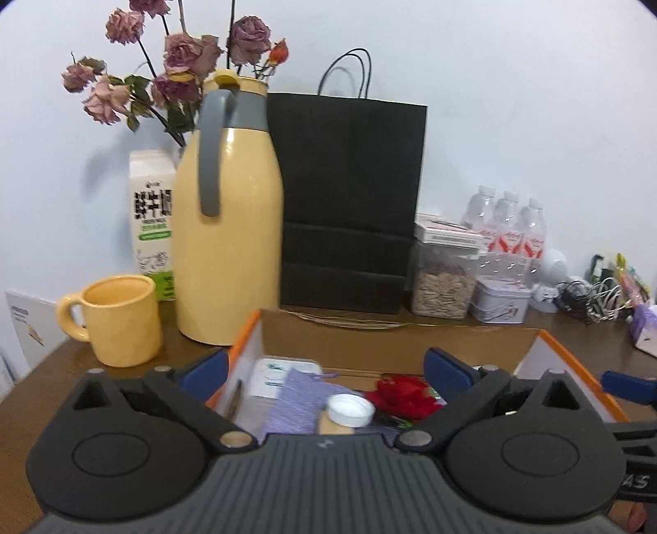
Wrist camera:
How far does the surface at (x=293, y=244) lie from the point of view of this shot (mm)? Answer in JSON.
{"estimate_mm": 459}
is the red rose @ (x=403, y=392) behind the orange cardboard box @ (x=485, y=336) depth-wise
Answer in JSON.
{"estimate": false}
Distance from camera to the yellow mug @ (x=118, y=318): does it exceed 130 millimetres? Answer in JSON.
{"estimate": true}
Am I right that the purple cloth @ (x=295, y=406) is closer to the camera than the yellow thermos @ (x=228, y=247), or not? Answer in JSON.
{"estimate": true}
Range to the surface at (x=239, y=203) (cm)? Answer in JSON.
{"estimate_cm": 30.0}
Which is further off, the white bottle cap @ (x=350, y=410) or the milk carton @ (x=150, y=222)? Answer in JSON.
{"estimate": "milk carton"}
